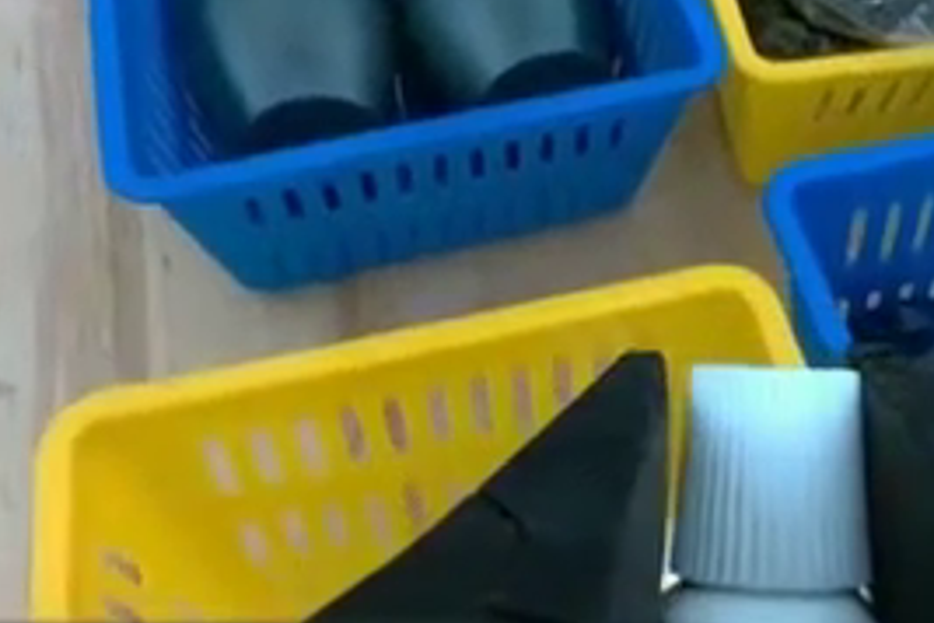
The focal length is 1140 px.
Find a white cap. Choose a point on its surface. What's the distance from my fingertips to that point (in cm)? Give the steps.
Where the fingertips would meet: at (750, 396), depth ~ 10.9 cm
White cap: at (767, 484), depth ~ 9.2 cm
Forward = object depth - fingertip depth = 9.2 - 10.9 = -1.7 cm
Right of the fingertips ~ 0.0 cm
Down from the fingertips ~ 0.4 cm
Total distance = sqrt(forward**2 + right**2 + down**2) = sqrt((-1.7)**2 + 0.0**2 + 0.4**2) = 1.7 cm
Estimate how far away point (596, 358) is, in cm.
18.5
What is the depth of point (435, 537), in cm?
6.8
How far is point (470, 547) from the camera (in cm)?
6.7
